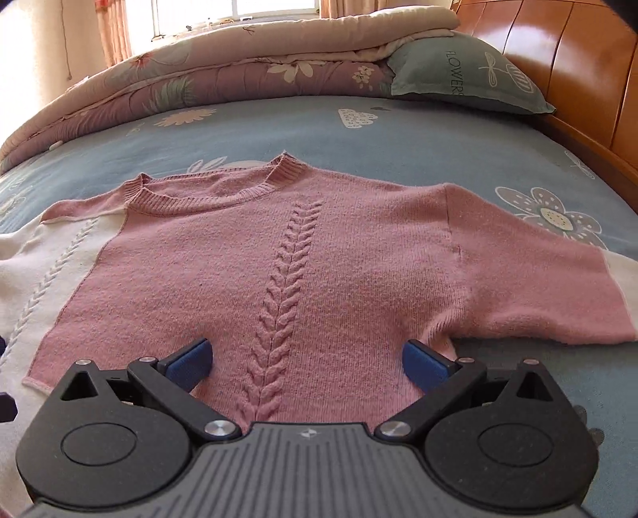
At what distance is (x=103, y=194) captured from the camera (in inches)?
11.97

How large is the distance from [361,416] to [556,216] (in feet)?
1.062

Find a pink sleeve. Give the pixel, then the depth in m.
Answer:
[538,287], 0.163 m

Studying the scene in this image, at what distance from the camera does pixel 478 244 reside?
197mm

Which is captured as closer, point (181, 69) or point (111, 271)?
point (111, 271)

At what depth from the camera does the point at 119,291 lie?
184 mm

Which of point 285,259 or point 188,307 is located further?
point 285,259

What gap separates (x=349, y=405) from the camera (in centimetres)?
12.4

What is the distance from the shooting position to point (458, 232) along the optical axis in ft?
0.681

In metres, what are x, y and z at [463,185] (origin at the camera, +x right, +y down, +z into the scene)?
(0.171, -0.099, 0.288)

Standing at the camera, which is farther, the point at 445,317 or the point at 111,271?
the point at 111,271

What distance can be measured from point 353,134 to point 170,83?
60.6 centimetres

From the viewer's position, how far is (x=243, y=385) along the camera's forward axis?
13.4 centimetres

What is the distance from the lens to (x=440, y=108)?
21.57 inches

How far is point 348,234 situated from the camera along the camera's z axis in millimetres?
212

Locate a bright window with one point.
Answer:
[275,10]

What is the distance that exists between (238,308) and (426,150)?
0.335 meters

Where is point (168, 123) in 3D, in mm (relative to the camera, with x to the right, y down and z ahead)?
(-312, -335, 545)

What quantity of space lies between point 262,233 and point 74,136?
0.976 metres
